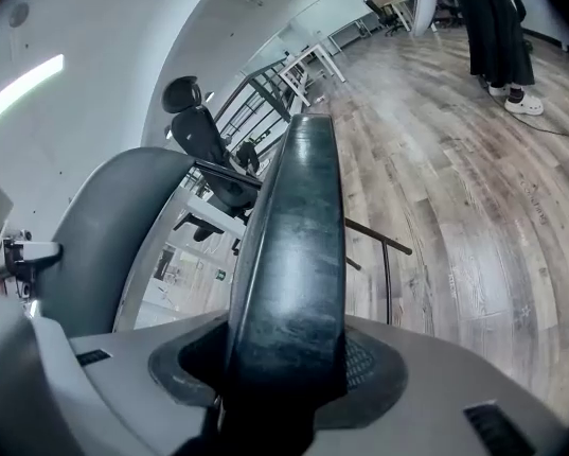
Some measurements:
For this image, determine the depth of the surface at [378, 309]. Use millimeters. 557 mm
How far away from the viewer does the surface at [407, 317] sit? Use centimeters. 45.2 cm
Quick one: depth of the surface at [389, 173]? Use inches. 30.5 in
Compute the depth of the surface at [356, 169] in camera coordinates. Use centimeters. 96.2 cm
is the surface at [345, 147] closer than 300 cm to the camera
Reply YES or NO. YES
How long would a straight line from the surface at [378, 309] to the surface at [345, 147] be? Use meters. 1.108 m
